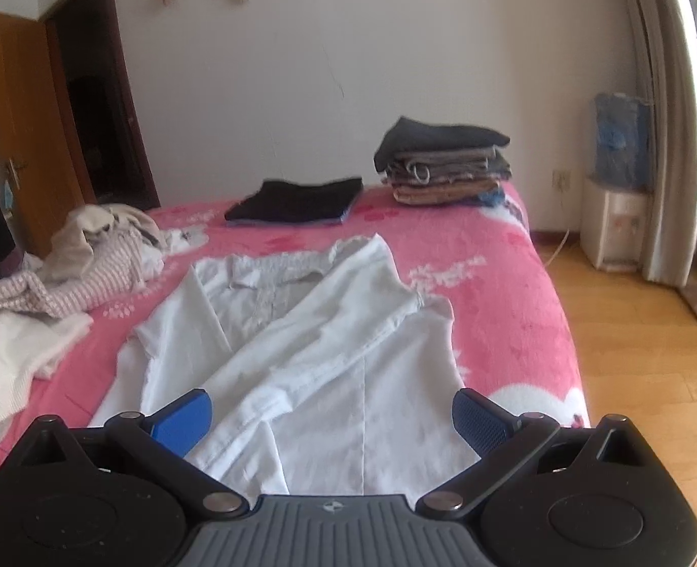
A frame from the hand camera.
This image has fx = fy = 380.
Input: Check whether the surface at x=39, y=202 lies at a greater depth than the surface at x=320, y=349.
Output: yes
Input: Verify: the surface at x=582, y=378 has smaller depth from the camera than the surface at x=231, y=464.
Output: no
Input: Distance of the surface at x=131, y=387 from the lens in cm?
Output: Depth: 39 cm.
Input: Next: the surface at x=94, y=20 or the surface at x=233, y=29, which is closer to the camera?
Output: Pretty sure it's the surface at x=233, y=29.
